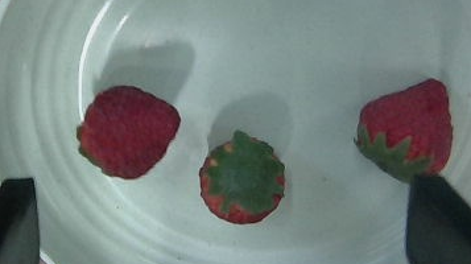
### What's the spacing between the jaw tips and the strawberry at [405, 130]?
0.073 m.

